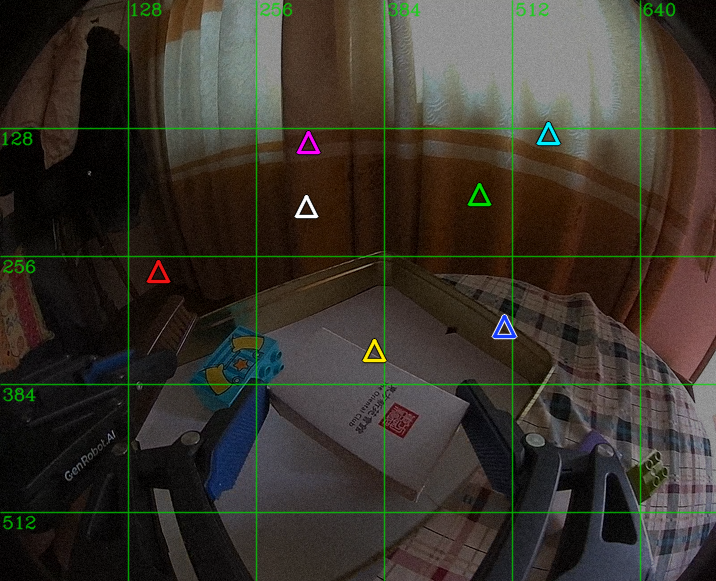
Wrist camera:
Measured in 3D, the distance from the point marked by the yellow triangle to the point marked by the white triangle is 0.488m.
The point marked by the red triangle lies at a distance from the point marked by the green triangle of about 1.781m.
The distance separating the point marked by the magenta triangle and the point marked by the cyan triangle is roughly 0.515m.
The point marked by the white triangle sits 0.608m from the camera.
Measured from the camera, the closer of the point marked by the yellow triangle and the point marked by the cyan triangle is the point marked by the yellow triangle.
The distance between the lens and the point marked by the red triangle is 1.395m.
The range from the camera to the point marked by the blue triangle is 0.195m.
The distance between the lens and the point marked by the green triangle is 0.504m.
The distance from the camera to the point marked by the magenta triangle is 0.526m.
